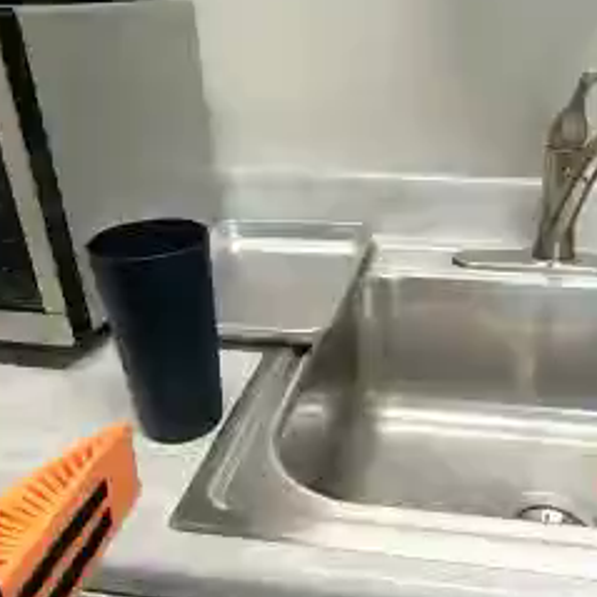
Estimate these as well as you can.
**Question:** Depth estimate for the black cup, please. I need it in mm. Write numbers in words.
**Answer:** four hundred fifteen millimetres

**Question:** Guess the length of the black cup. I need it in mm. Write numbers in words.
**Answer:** one hundred eighty-one millimetres

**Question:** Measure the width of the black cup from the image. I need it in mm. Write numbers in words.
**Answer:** seventy-three millimetres

